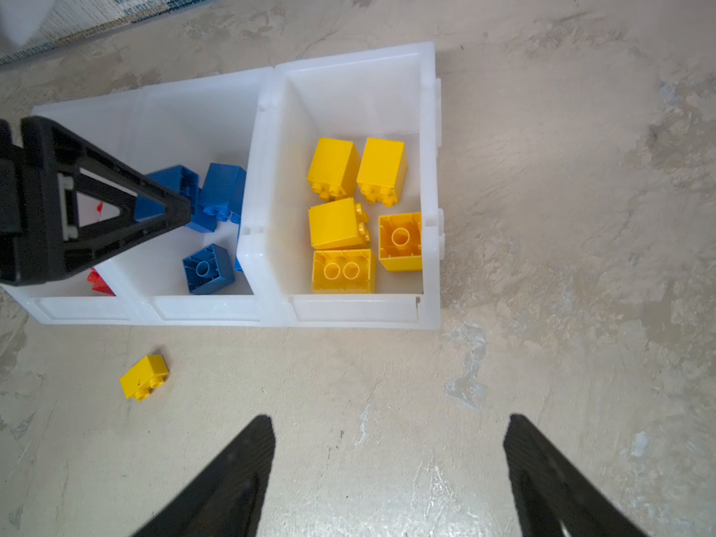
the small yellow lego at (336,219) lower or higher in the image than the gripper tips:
higher
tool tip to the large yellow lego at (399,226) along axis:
5.9 inches
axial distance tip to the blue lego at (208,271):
6.8 inches
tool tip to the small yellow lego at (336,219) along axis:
6.6 inches
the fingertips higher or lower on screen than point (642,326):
lower
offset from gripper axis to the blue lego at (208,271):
6.1 inches to the left, 1.4 inches down
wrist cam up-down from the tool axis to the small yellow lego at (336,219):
0.4 inches up
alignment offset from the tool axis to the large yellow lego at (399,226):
0.4 inches to the right, 0.4 inches up
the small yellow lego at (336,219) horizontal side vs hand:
left
